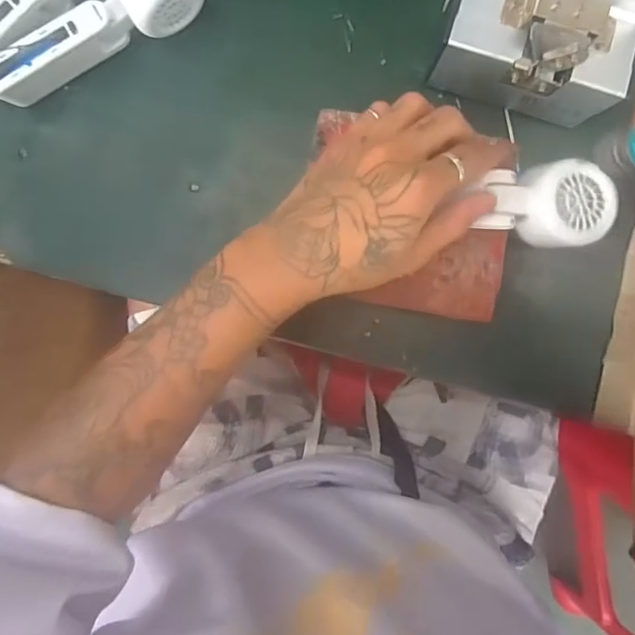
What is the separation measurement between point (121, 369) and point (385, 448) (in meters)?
0.31

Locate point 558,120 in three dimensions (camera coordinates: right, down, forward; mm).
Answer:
(181, -150, 361)

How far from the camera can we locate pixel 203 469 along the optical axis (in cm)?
54.9

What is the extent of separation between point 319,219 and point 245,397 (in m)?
0.32

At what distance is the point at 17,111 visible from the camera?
0.38m

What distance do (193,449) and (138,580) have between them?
13.7 centimetres

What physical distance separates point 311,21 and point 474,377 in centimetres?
31.3

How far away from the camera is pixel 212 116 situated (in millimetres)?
396

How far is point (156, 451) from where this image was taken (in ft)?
1.09

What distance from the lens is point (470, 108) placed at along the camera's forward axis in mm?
385

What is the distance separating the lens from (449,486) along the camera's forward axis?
1.823 ft

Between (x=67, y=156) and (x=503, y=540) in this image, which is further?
(x=503, y=540)

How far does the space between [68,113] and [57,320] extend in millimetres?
235

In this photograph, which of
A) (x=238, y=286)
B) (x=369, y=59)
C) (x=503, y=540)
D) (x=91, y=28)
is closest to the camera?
(x=238, y=286)

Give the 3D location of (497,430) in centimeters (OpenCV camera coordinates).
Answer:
(19.0, 11.0, 56.7)

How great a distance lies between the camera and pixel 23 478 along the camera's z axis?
0.32m

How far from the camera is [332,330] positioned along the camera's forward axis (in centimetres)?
40.0

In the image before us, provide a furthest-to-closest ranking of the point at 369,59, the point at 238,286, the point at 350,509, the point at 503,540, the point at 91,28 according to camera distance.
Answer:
the point at 503,540 > the point at 350,509 > the point at 369,59 > the point at 91,28 > the point at 238,286

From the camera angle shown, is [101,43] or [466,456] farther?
[466,456]

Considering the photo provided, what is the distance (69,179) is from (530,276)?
0.37 metres

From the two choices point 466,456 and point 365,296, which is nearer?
point 365,296

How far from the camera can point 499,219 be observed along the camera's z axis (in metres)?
0.33

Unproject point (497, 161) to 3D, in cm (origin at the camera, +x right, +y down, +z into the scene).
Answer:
(11.8, -10.4, 32.0)
